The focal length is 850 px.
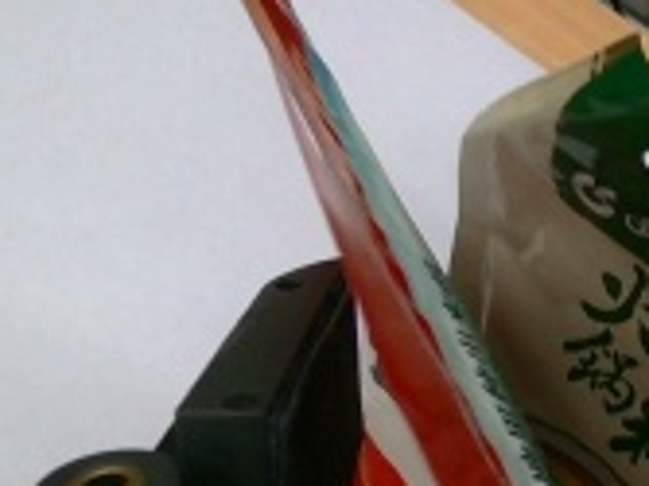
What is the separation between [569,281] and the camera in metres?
0.187

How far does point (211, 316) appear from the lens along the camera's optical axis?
0.315 meters

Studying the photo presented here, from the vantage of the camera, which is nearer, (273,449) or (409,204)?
(273,449)

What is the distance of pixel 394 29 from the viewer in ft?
1.277

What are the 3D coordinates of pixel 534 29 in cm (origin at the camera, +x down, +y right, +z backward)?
(-10.5, 10.3, -40.6)

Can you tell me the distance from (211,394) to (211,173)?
28.2 centimetres

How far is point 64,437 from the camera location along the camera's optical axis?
0.294 metres

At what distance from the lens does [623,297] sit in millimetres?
176

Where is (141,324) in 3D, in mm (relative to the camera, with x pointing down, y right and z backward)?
(29, -62, -315)

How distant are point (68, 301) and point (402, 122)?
147mm

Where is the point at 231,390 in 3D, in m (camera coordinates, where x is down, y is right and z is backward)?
(0.012, -0.007, -0.073)

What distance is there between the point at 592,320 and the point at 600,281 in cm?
1.1

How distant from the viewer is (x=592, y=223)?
0.174m

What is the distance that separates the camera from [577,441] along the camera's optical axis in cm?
20.4

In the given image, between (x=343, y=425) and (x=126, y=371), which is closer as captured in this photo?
(x=343, y=425)

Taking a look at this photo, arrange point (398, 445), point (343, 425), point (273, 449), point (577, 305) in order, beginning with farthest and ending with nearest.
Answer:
point (398, 445)
point (577, 305)
point (343, 425)
point (273, 449)

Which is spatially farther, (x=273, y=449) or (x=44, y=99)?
(x=44, y=99)

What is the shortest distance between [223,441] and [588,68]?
0.404ft

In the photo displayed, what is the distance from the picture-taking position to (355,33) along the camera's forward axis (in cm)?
38.8

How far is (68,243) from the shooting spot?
0.335 metres

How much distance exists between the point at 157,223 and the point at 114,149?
40mm

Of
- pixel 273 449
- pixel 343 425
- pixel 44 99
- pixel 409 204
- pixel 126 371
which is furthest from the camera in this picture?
pixel 44 99

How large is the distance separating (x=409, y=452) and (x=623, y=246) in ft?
0.242
